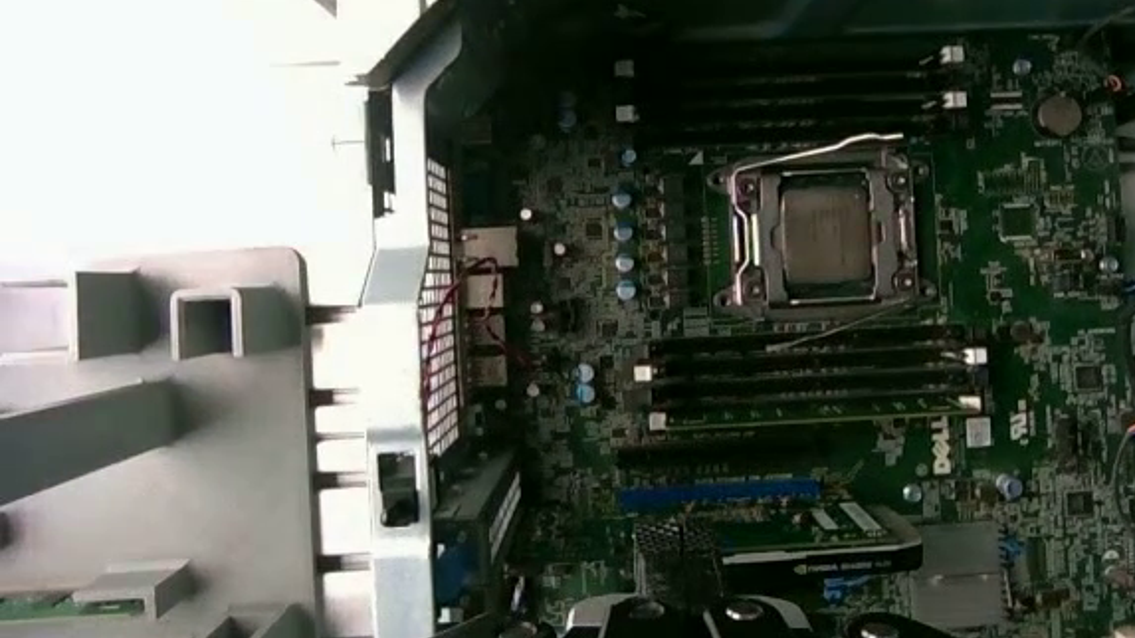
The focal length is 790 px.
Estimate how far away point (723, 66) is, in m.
0.362
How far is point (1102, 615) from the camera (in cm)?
36.0
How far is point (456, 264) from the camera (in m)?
0.326
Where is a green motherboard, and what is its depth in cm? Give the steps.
Pixel: (878, 438)
Edges: (781, 65), (812, 617)
Apparent size = sqrt((812 - 781)^2 + (617 - 65)^2) = 553 px
True size ≈ 25.0 cm
Distance from the camera = focal length * true size / apparent size = 790 * 25.0 / 553 = 35.7 cm
